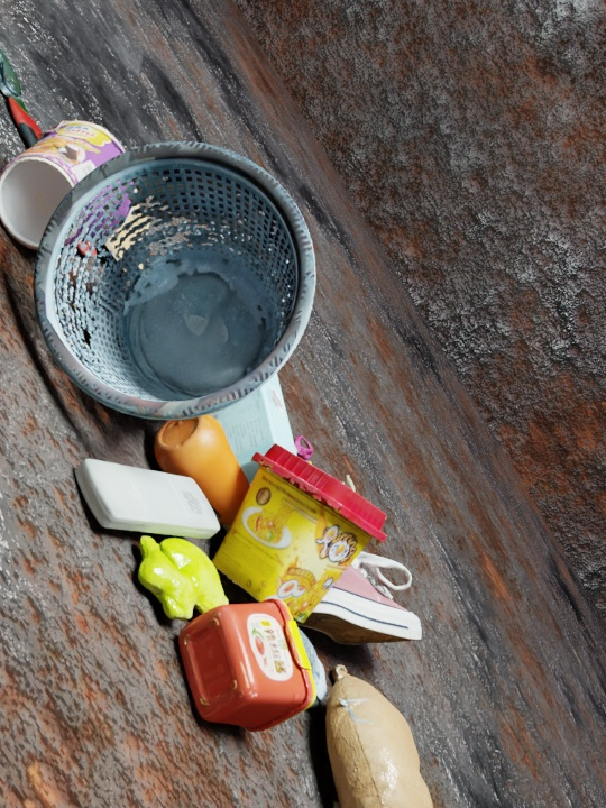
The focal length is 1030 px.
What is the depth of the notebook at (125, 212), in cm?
111.7
